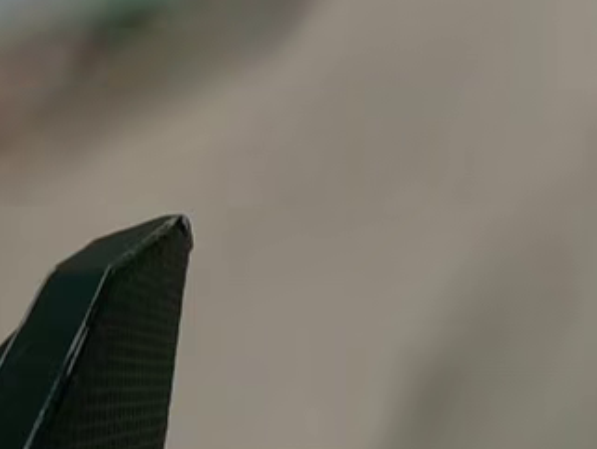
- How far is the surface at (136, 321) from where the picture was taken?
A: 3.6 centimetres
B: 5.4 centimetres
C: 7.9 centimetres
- C
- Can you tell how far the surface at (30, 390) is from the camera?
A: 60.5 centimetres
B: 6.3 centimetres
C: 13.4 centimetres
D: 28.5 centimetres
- B
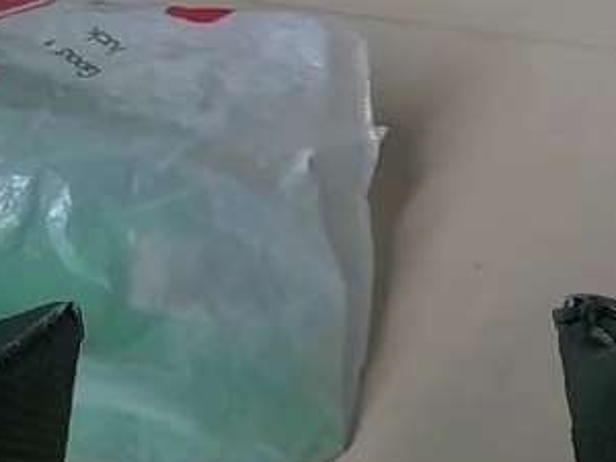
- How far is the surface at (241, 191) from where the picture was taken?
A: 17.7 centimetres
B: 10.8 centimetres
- A
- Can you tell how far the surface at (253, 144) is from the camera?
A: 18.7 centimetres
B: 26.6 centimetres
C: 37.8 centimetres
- A
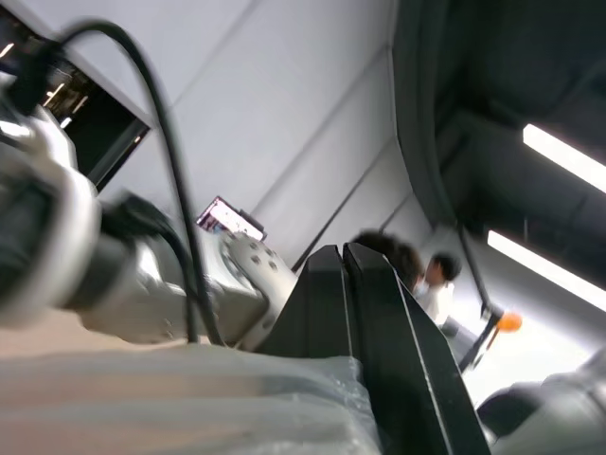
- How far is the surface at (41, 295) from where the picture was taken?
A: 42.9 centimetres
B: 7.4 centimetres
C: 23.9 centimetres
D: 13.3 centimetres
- D
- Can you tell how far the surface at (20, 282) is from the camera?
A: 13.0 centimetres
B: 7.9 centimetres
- A
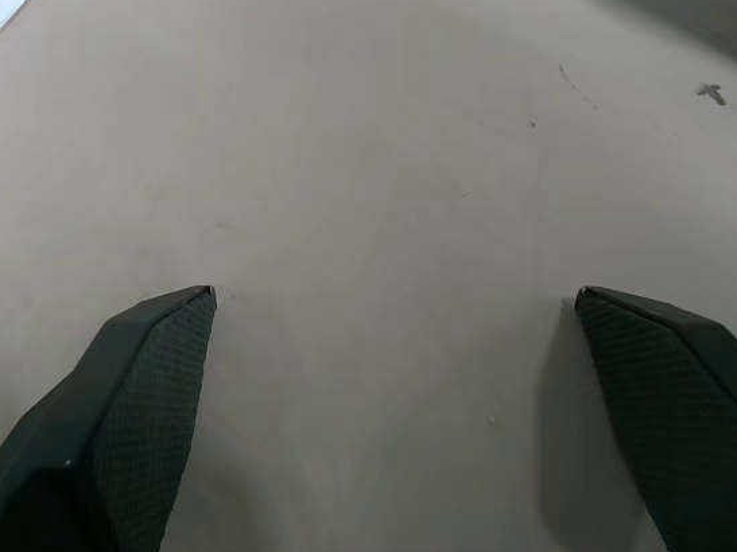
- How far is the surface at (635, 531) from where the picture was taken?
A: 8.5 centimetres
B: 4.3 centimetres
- A
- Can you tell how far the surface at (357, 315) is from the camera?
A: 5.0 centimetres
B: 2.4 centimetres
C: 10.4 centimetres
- C
